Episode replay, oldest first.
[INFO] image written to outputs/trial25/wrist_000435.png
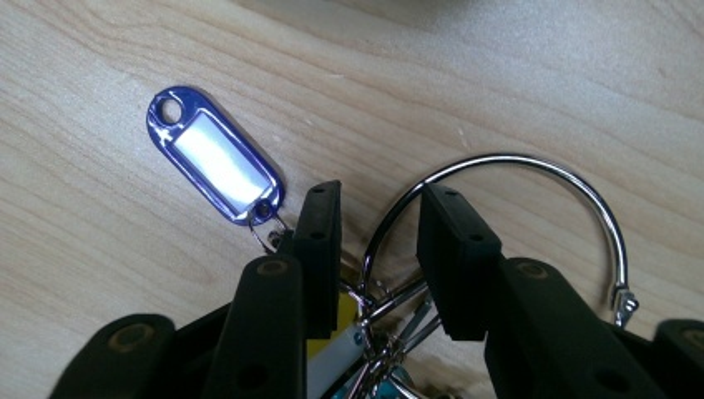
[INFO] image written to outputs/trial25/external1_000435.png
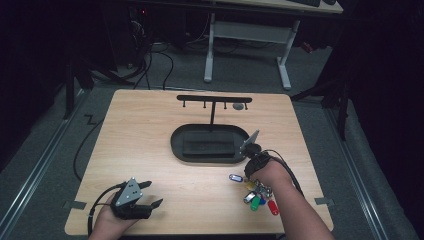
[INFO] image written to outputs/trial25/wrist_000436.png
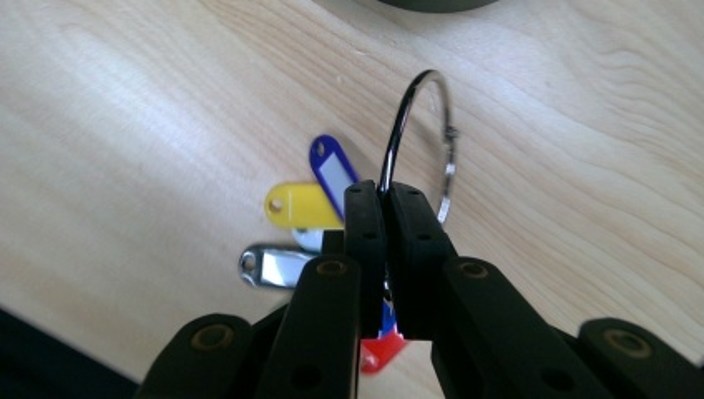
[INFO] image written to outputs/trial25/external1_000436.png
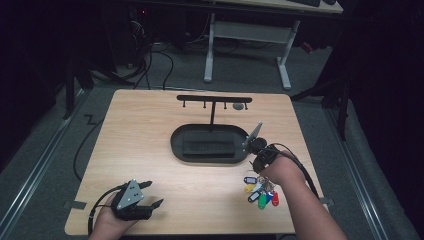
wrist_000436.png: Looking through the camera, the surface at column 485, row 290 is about 6.7 centimetres away.
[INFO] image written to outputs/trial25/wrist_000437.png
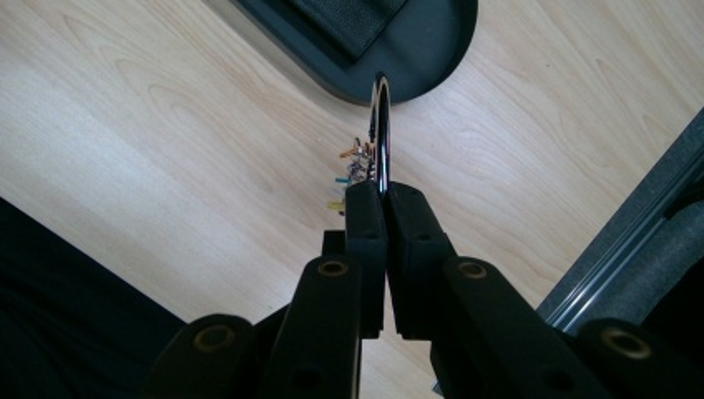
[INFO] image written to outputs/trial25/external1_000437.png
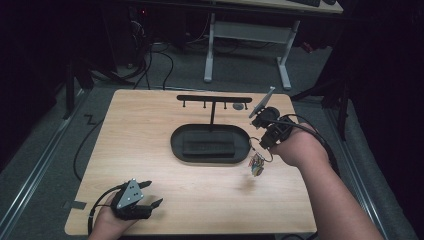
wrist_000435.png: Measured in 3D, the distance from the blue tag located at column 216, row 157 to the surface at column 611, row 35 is 11.6 centimetres.
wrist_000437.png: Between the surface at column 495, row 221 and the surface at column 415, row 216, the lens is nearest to the surface at column 415, row 216.
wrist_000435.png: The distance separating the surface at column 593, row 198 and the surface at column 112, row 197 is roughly 14.8 centimetres.
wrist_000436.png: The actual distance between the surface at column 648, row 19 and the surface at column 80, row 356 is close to 33.3 centimetres.
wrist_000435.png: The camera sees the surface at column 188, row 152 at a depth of 10.5 centimetres.
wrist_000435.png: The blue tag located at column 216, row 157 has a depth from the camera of 10.5 centimetres.
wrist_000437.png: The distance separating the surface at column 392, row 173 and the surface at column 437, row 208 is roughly 5.4 centimetres.
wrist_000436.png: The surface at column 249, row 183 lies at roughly 17.6 centimetres from the camera.
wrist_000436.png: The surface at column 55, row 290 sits 18.4 centimetres from the camera.
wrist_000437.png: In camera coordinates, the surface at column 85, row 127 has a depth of 28.0 centimetres.
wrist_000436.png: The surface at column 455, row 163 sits 17.9 centimetres from the camera.
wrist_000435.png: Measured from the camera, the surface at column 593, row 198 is 10.8 centimetres away.
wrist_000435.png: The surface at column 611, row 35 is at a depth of 9.8 centimetres.
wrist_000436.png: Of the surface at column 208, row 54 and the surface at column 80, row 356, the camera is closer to the surface at column 208, row 54.
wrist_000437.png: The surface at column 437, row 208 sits 33.3 centimetres from the camera.
